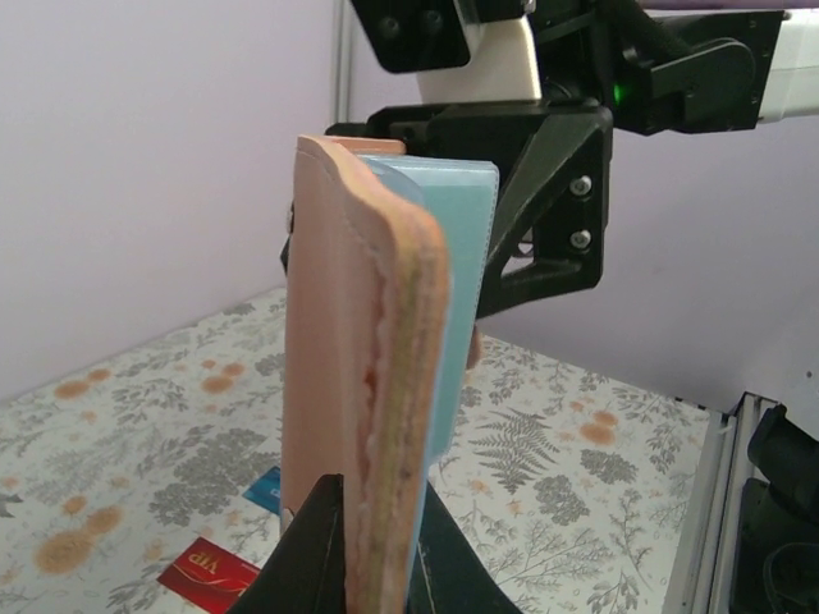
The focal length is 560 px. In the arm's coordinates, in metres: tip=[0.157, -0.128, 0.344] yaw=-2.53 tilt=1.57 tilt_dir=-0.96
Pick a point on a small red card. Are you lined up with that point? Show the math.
Small red card: at (209, 576)
Spot straight below the gripper: below the picture
Gap right in the picture ≈ -0.124 m
Gap up in the picture ≈ 0.255 m
Picture right, in the arm's axes = (cos(yaw), sin(yaw)) = (cos(-2.53), sin(-2.53)) = (-0.819, -0.574)
Picture up, in the arm's axes = (-sin(yaw), cos(yaw)) = (0.574, -0.819)
Move = gap right * picture right + gap up * picture up = -0.124 * (-0.819, -0.574) + 0.255 * (0.574, -0.819) = (0.248, -0.138) m
New position = tip + move = (0.157, -0.128) + (0.248, -0.138) = (0.405, -0.266) m
Distance to move = sqrt(0.248^2 + (-0.138)^2) = 0.284 m
Lined up (within 0.02 m)? 0.284 >= 0.02, so no
